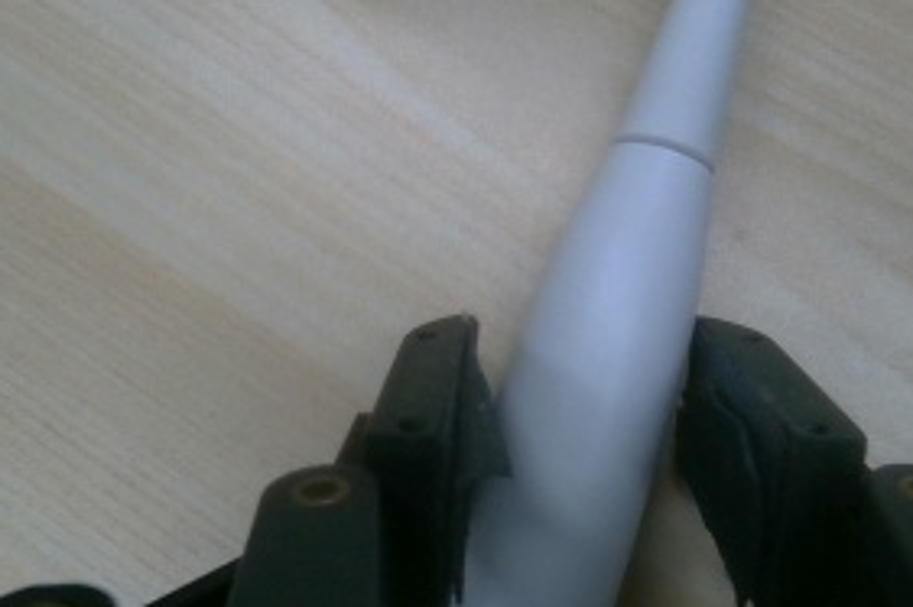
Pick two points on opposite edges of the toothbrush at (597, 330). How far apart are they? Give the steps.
Real size ≈ 2.1 cm
Endpoints: (531, 310), (686, 358)
Size in pixels = √((686 - 531)² + (358 - 310)²) = 162 px
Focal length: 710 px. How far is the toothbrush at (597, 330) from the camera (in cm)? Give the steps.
Distance from the camera = focal length · real size / size in pixels = 710 · 2.1 / 162 = 9.2 cm
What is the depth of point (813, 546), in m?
0.07
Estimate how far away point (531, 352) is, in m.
0.09
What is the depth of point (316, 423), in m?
0.12
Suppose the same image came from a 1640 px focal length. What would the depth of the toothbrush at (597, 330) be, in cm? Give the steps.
Distance from the camera = focal length · real size / size in pixels = 1640 · 2.1 / 162 = 21.3 cm
